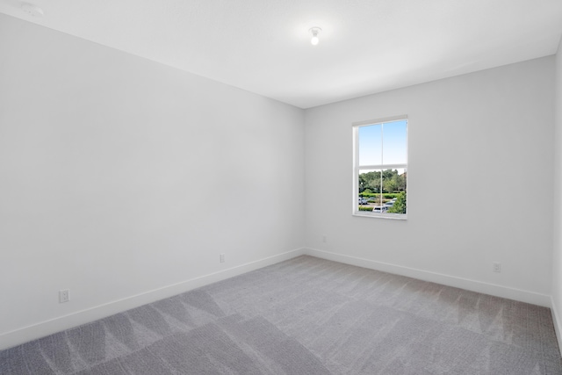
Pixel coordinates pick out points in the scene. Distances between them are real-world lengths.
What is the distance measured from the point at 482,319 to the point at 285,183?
3.17 meters

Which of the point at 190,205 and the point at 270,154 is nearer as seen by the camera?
the point at 190,205

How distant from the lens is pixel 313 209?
5.07 metres

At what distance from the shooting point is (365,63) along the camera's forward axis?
10.4ft

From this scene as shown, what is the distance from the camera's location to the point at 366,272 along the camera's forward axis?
412 centimetres

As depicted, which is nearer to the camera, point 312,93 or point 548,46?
point 548,46

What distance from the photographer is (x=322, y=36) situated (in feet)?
8.50

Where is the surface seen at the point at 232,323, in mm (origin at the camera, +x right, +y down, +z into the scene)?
(-472, 1318, 2654)

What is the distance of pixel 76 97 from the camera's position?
262 centimetres

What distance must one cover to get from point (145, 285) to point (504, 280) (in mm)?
4133

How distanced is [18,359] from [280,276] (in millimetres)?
2752

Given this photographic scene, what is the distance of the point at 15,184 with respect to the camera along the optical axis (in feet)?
7.58

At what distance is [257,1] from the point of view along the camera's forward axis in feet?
6.85

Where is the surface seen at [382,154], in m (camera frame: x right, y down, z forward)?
(1.58, -0.52, 4.27)

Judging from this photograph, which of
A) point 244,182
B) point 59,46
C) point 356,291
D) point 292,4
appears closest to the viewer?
point 292,4

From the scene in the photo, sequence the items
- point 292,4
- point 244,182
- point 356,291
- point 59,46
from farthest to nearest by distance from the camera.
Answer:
point 244,182 → point 356,291 → point 59,46 → point 292,4

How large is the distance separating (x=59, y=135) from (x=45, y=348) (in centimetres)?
182

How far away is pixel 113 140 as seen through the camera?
285cm

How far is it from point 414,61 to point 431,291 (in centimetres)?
276

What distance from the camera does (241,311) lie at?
290 cm

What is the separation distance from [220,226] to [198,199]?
0.52 m

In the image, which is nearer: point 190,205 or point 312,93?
point 190,205

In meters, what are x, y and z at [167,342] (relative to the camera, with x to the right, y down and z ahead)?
(-0.97, 1.33, 2.34)
